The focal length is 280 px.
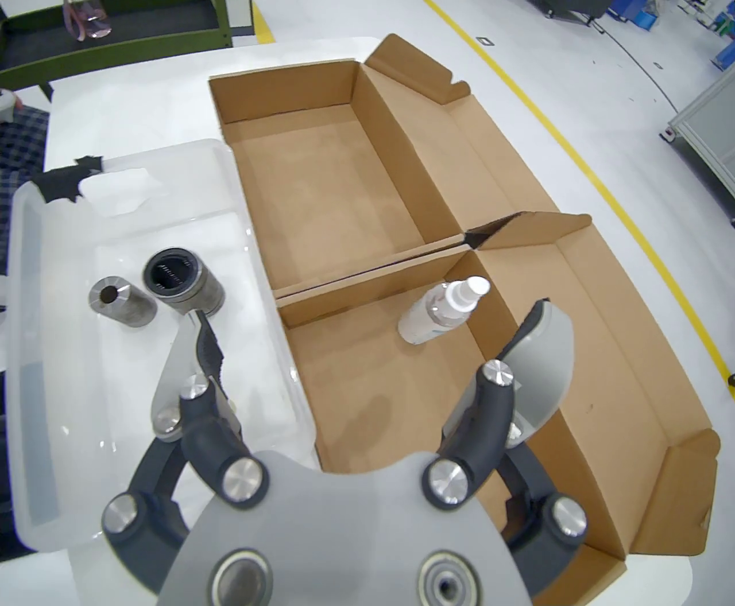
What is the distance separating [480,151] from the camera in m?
0.470

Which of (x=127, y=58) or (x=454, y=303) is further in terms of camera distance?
(x=127, y=58)

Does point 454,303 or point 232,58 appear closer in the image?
point 454,303

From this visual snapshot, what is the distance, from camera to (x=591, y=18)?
237.6 cm

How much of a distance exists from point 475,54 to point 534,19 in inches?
49.34

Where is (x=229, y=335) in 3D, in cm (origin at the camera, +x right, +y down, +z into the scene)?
(-13.6, 4.8, 30.0)

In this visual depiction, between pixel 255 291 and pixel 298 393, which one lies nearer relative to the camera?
pixel 298 393

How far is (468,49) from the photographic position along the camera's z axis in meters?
1.750

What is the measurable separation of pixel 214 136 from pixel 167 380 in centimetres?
42.2

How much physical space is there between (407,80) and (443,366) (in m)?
0.449

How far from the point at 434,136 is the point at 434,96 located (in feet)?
0.511

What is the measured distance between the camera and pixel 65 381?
10.35 inches

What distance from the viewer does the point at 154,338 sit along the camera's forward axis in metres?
0.290

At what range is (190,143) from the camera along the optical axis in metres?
0.263

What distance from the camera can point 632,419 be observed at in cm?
29.0

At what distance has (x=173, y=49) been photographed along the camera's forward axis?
70.8cm

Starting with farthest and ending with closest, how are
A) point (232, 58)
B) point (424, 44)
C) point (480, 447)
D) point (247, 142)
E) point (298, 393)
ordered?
1. point (424, 44)
2. point (232, 58)
3. point (247, 142)
4. point (298, 393)
5. point (480, 447)

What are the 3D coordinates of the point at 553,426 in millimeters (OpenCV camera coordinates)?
(192, 130, 251)

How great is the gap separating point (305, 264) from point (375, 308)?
100 mm

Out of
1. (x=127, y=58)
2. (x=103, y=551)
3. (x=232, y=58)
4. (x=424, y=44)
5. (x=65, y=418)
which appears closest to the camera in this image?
(x=103, y=551)

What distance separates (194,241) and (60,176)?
13.1 cm

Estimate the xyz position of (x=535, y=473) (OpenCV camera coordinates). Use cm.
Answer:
(5.4, 5.4, 7.7)

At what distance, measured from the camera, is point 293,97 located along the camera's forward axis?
402 mm
